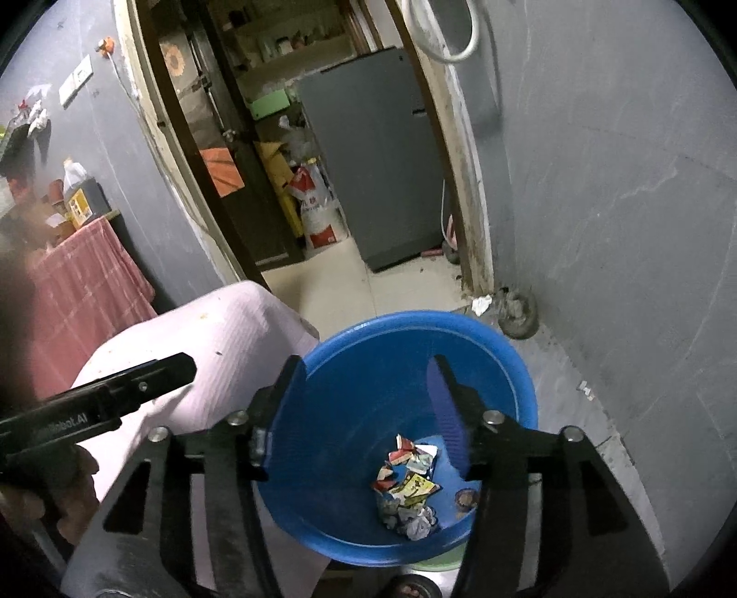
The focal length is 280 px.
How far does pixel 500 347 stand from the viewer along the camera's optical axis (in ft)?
0.784

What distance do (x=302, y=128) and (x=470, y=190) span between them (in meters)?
1.148

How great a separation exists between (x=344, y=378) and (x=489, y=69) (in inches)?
28.76

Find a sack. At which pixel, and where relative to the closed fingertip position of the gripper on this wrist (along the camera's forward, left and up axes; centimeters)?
[318, 211], offset (142.7, 25.7, 49.8)

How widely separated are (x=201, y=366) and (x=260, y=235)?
1407mm

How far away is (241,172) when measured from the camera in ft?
4.224

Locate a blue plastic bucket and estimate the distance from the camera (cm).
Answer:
(501, 349), 23.7 cm

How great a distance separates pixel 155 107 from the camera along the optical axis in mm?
462

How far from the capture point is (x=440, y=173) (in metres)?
1.002

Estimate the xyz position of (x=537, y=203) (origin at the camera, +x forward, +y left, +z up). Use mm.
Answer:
(563, -418, 214)

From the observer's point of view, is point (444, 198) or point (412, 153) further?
point (444, 198)

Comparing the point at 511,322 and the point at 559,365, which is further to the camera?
the point at 511,322

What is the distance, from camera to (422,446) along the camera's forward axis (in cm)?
41.6

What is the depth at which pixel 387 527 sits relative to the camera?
1.035 feet

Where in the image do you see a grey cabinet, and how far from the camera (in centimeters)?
(377, 174), 98.0 centimeters

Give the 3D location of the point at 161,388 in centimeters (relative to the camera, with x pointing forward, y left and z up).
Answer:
(11.9, 11.0, -5.3)

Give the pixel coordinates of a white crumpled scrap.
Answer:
(481,305)

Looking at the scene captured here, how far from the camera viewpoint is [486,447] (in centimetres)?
6.5

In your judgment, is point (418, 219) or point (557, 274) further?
point (418, 219)

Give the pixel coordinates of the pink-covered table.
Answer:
(94, 287)

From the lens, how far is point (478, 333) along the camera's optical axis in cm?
26.6

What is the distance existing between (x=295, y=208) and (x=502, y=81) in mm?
1334
